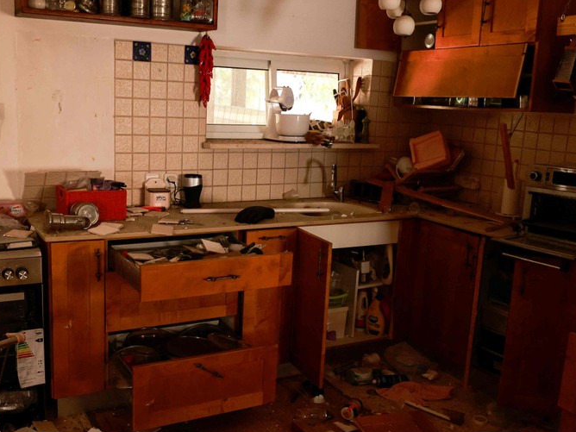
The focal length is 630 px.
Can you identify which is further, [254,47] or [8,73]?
[254,47]

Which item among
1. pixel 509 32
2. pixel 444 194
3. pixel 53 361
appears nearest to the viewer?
pixel 53 361

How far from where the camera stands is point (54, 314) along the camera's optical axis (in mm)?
2603

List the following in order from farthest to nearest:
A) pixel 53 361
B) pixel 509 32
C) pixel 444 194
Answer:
pixel 444 194 > pixel 509 32 > pixel 53 361

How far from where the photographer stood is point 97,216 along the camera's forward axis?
2.82 metres

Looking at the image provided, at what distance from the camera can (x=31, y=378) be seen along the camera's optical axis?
258cm

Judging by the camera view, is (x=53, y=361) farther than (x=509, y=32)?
No

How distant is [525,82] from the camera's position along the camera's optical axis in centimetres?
319

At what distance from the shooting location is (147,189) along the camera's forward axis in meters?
3.24

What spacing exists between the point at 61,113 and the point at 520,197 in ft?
7.81

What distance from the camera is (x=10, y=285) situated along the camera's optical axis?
2.51m

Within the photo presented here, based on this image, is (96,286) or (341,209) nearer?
(96,286)

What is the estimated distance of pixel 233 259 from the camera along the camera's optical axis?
2.57 metres

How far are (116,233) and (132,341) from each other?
1.77 ft

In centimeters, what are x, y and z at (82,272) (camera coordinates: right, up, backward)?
(-89, -25, -264)

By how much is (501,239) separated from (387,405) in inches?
38.7

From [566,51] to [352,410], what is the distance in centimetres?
200

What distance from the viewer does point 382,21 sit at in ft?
13.0

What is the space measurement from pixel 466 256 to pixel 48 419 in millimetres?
2173

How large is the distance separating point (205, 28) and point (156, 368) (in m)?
1.75

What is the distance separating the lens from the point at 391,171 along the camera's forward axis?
156 inches

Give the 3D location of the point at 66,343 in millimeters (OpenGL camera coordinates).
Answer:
(-965, -558, -2656)

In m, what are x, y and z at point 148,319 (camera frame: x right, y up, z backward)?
(-0.65, -0.48, -2.84)
